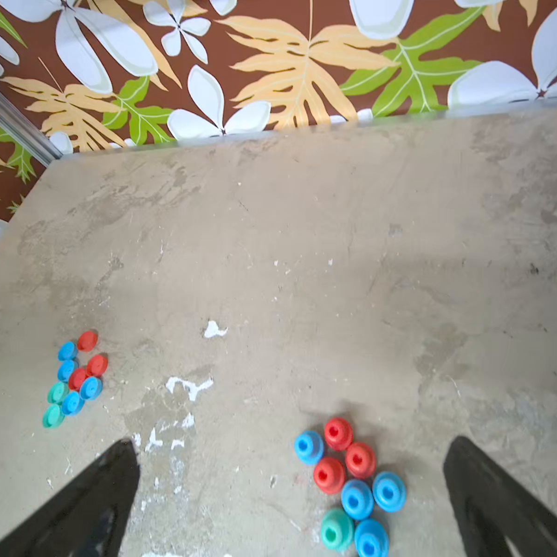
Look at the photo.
How far into the scene is the small round blue plastic cap near (357, 501), counting from the camera? Approx. 244 mm.
Should the hand be moved left or right to match up with the small round blue plastic cap near (357, 501)? Right.
Gripper vs the small round blue plastic cap near (357, 501) in the camera picture: move up or move down to point straight at it? Down.
